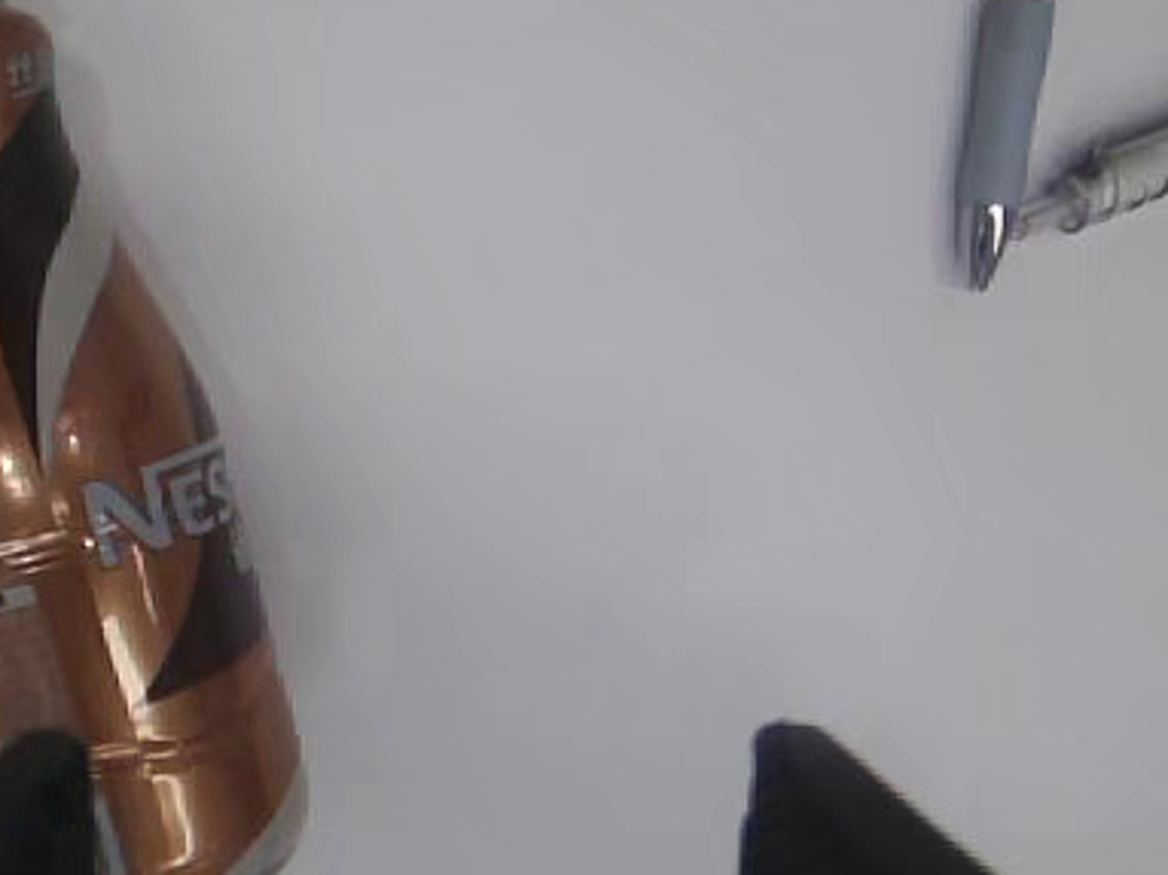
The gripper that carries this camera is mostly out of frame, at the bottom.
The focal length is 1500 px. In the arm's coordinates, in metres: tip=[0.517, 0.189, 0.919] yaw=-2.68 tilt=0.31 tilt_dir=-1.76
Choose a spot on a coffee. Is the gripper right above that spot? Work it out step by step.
Coffee: pixel (44, 477)
Where the gripper would land: (264, 546)
Error right in the image ≈ -0.033 m
Error up in the image ≈ 0.015 m
Image right, in the arm's axes = (cos(yaw), sin(yaw)) = (cos(-2.68), sin(-2.68)) = (-0.895, -0.445)
Image up, in the arm's axes = (-sin(yaw), cos(yaw)) = (0.445, -0.895)
Move = error right × image right + error up × image up = -0.033 × (-0.895, -0.445) + 0.015 × (0.445, -0.895) = (0.036, 0.001) m
Goal = tip + move = (0.517, 0.189) + (0.036, 0.001) = (0.553, 0.190) m
Length of the move = √(0.036² + 0.001²) = 0.036 m
Lined up (within 0.02 m)? 0.036 ≥ 0.02, so no
